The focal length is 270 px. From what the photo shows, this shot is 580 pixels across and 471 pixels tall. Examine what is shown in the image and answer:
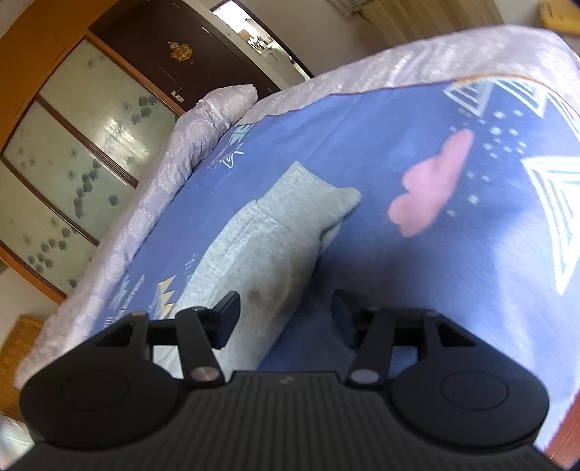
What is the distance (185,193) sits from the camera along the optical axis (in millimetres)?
723

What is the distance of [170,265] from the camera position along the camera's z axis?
448 millimetres

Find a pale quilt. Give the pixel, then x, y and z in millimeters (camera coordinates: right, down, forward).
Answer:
(203,138), at (-271, -311, 822)

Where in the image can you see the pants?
[276,232]

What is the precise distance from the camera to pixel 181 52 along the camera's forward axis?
187.8 centimetres

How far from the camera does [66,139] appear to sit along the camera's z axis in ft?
5.049

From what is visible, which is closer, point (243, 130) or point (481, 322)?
point (481, 322)

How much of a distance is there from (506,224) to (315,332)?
11.6 cm

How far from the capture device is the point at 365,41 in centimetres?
117.6

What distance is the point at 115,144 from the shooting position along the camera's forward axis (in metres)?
1.756

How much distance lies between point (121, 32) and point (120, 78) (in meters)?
0.510

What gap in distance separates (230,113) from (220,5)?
7.145 feet

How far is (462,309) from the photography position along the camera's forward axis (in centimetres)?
9.2

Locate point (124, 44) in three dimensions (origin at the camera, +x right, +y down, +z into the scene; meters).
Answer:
(-1.378, -1.609, 1.580)

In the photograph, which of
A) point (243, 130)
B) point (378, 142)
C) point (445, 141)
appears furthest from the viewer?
point (243, 130)

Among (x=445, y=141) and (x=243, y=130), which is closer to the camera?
(x=445, y=141)

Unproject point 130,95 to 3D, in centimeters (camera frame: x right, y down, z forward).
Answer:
(-123.2, -109.3, 168.4)

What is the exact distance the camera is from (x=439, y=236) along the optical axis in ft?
0.396

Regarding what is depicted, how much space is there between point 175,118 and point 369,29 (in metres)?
1.569
